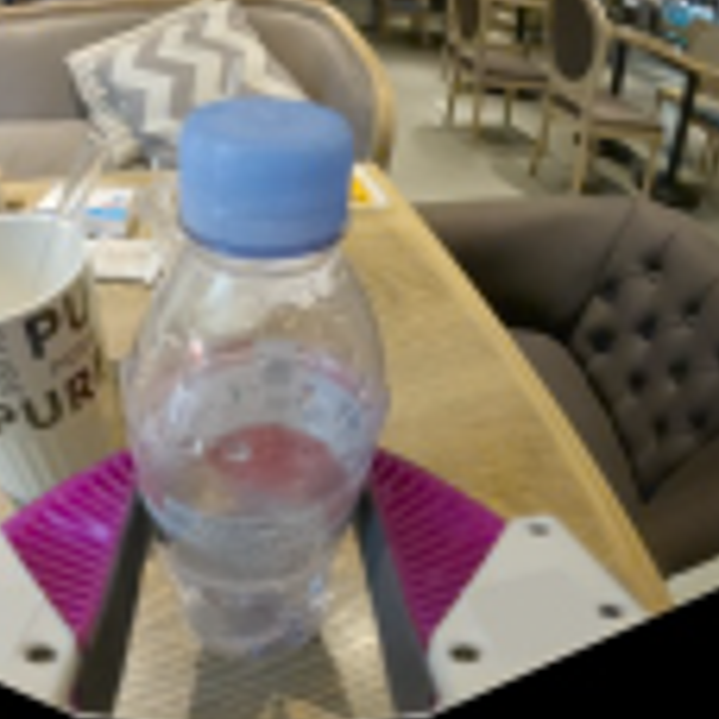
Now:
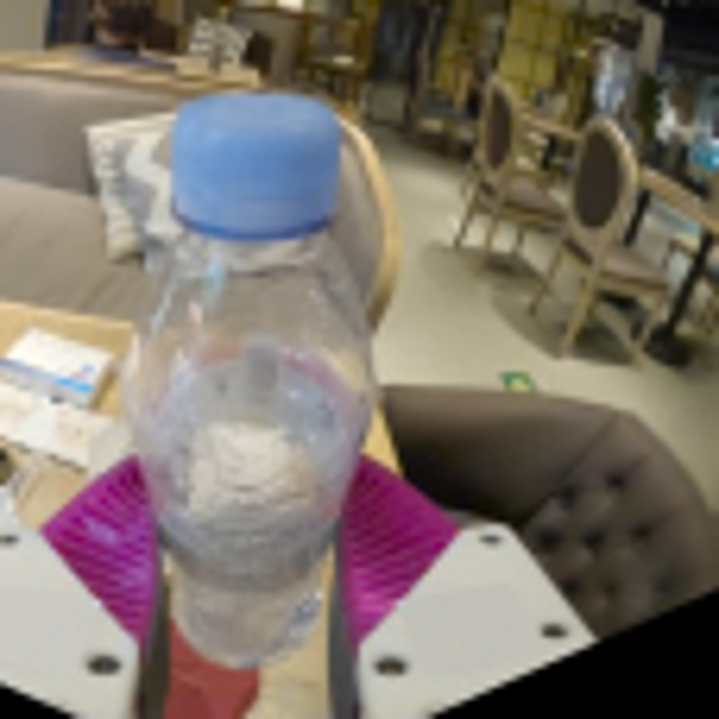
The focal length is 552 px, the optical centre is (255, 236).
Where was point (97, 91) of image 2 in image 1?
[71, 20]
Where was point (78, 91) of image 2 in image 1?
[52, 25]
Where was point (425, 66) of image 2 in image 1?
out of view
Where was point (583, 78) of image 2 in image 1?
out of view
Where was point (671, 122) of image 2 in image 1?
out of view
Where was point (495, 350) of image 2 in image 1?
hidden
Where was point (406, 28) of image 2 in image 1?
out of view
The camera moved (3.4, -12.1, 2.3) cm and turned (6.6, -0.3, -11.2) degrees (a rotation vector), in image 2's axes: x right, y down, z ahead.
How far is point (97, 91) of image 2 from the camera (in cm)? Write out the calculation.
Match in image 1: (71, 20)
Lens distortion: too large to triangulate
Depth by eye ≈ 139.7 cm
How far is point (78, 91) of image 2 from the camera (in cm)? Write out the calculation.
Match in image 1: (52, 25)
Lens distortion: too large to triangulate
Depth by eye ≈ 139.2 cm
